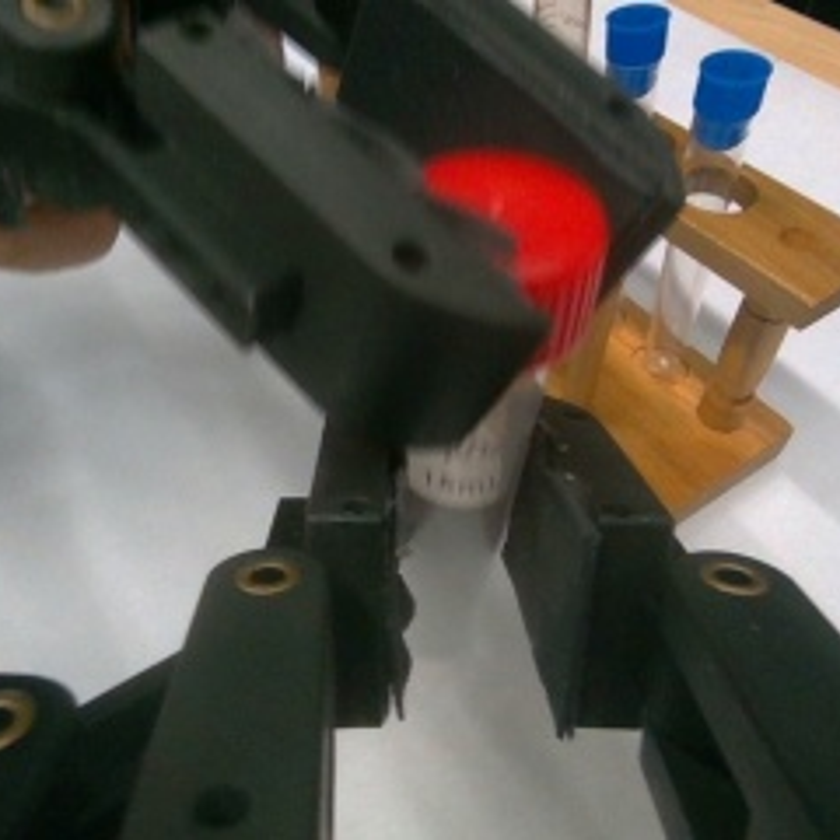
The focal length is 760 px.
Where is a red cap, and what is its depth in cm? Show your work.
Pixel: (512, 187)
Edges: (488, 153), (590, 316)
Apparent size = √((590 − 488)² + (316 − 153)²) = 192 px
True size ≈ 2.0 cm
Distance = focal length × true size ÷ apparent size = 760 × 2.0 ÷ 192 = 7.9 cm
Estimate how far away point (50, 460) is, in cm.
26.6
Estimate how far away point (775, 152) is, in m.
0.369
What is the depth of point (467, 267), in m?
0.060
